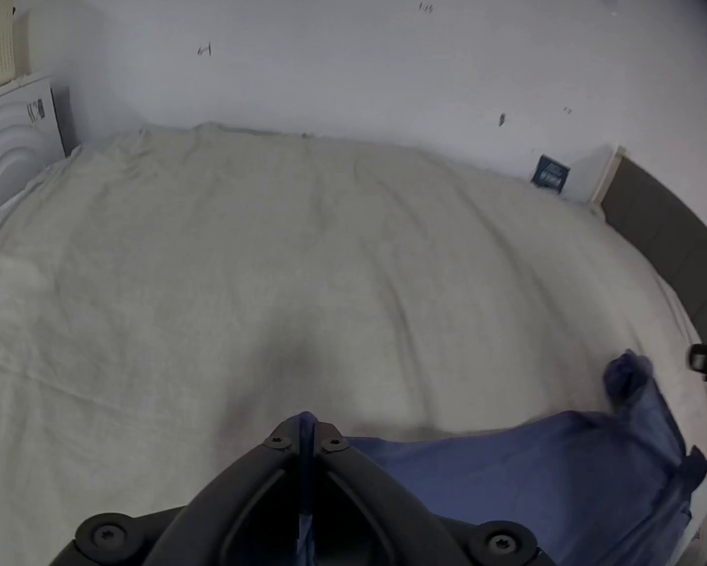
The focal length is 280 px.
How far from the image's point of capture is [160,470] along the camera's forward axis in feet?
0.415

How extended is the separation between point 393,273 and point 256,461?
0.856ft

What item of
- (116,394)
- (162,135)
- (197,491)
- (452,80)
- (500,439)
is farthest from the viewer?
(452,80)

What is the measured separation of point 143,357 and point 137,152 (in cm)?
61.3

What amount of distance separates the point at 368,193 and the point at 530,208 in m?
0.474

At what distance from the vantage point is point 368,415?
0.634 feet

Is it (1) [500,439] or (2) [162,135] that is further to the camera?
(2) [162,135]

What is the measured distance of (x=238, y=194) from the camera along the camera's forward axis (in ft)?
1.269

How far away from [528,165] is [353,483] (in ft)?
3.924

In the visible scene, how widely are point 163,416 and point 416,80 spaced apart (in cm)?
98.6

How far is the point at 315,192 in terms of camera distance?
429mm

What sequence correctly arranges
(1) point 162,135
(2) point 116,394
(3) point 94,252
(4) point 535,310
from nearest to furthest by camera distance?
1. (2) point 116,394
2. (3) point 94,252
3. (4) point 535,310
4. (1) point 162,135

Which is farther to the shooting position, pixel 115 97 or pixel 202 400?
pixel 115 97

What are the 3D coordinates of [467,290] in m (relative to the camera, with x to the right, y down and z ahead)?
(0.137, 0.008, 0.320)

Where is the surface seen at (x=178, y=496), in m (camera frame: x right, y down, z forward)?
(-0.107, 0.138, 0.119)

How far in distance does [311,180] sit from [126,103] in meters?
0.879

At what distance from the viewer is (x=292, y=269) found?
286mm

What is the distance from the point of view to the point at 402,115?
0.800 meters

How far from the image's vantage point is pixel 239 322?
226mm

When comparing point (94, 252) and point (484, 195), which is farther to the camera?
point (484, 195)

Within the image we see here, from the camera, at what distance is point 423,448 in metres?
0.182

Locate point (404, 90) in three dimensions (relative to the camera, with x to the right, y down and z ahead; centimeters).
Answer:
(17.9, -60.1, 74.5)

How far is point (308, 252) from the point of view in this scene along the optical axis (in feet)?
1.017
